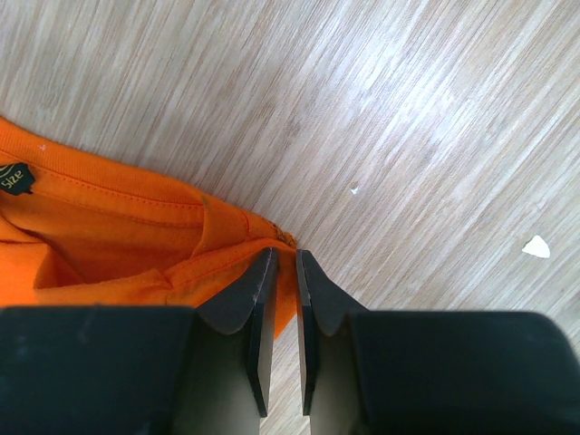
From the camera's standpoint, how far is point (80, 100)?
0.132 metres

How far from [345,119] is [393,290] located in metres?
0.081

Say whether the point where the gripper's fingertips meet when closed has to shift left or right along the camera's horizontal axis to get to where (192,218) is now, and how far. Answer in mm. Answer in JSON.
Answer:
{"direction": "left", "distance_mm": 37}

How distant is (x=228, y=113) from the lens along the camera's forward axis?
13.5cm

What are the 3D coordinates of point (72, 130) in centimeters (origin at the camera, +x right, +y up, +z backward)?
(-8.5, 3.3, -13.6)

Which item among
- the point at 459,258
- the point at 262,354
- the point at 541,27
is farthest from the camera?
the point at 459,258

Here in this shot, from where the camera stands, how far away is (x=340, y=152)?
0.142 m

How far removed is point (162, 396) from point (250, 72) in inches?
4.73

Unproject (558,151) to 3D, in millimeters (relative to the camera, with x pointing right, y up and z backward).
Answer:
(110, 27, -144)

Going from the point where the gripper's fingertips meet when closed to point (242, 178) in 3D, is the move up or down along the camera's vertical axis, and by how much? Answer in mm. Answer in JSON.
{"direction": "up", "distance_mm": 33}

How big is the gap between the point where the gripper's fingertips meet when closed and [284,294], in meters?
0.015

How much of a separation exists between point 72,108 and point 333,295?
0.119m

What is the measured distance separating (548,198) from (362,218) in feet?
0.265

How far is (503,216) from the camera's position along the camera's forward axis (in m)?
0.153

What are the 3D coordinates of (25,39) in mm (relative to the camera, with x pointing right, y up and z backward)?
(-94, 63, -125)

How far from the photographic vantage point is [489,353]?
3.2 centimetres

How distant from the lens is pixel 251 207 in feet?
0.486

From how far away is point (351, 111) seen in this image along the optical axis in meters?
0.136

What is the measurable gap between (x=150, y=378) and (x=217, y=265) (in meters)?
0.113

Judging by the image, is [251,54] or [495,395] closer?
[495,395]

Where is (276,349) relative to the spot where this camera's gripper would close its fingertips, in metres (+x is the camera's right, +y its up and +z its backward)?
(-0.004, -0.046, -0.023)

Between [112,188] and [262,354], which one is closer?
[262,354]

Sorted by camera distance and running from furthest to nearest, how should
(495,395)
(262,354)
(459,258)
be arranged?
(459,258), (262,354), (495,395)

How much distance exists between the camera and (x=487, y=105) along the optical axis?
13.7cm

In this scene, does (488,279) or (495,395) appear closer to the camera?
(495,395)

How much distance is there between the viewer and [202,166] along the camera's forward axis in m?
0.142

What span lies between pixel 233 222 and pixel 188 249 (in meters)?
0.024
